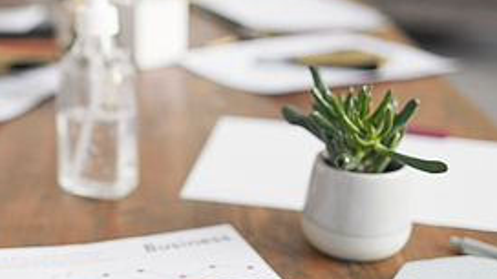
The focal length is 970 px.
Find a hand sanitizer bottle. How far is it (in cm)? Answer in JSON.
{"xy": [95, 101], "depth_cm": 83.5}
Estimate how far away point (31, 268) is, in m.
0.664
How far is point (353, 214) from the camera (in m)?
0.668
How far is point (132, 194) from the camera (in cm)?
79.8
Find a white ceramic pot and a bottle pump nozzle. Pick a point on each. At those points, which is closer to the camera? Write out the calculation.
White ceramic pot: pixel (357, 212), depth ≈ 66.7 cm
Bottle pump nozzle: pixel (94, 2), depth ≈ 74.0 cm
Depths: 66.7 < 74.0
Closer to the camera: white ceramic pot
